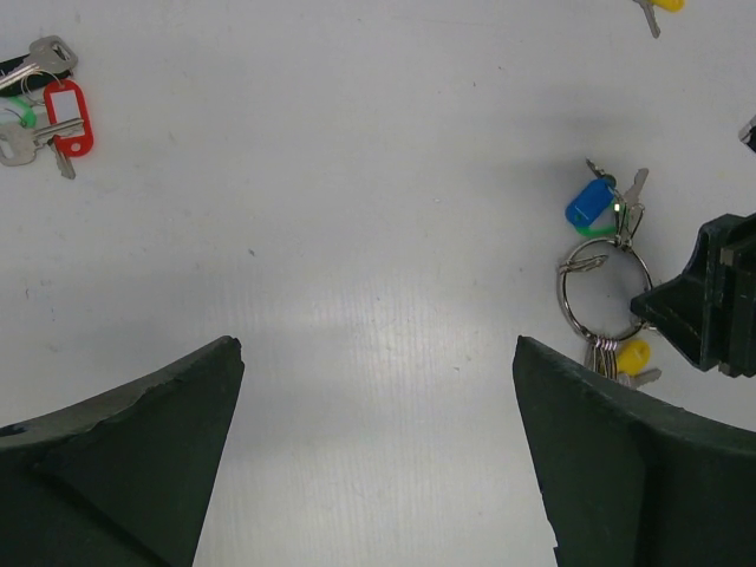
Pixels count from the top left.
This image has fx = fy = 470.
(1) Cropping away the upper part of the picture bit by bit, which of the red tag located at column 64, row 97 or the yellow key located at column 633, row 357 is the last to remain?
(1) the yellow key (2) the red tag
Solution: 1
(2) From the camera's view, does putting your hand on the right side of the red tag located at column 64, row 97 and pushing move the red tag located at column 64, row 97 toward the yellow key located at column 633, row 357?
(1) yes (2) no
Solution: 2
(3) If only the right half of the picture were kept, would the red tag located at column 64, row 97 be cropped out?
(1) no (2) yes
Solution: 2
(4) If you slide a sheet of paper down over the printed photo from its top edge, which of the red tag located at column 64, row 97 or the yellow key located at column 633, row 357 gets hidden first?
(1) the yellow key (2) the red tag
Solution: 2
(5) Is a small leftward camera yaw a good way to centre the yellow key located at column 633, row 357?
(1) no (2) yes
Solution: 1
